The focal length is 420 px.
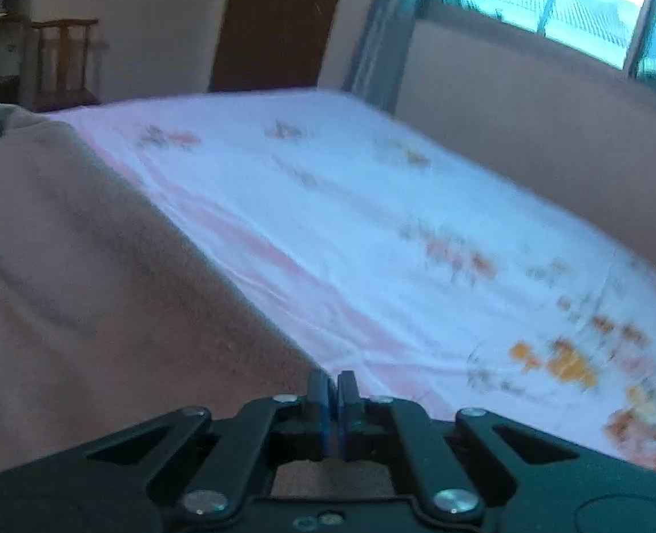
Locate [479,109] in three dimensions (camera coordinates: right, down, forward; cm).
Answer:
(56.3, -59.0, 145.3)

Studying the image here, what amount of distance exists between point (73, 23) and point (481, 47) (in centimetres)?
177.0

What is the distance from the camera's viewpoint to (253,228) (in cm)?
47.3

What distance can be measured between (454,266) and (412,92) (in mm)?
1314

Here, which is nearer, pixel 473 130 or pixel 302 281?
pixel 302 281

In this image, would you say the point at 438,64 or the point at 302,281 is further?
the point at 438,64

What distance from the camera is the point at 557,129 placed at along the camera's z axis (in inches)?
50.84

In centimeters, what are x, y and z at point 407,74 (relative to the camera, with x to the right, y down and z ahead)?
(32.1, -78.4, 159.6)

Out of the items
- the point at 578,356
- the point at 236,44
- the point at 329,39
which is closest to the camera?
the point at 578,356

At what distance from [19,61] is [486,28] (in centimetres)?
193.6

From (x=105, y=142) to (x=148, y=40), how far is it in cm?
189.7

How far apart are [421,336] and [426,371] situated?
4.4cm

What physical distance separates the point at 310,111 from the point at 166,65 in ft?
5.637

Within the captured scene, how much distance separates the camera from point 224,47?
88.05 inches

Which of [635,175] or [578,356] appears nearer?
[578,356]

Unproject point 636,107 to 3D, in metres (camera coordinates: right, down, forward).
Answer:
(1.040, -0.551, 1.094)

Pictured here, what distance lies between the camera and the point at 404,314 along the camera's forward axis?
15.93 inches

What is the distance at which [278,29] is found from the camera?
1.937 meters

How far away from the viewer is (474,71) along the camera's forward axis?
4.673 feet

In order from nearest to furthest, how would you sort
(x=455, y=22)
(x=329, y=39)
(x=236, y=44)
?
(x=455, y=22)
(x=329, y=39)
(x=236, y=44)

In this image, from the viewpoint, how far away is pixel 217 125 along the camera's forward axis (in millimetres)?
750

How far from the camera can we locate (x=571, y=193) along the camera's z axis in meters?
1.317

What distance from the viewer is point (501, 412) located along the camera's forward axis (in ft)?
1.062
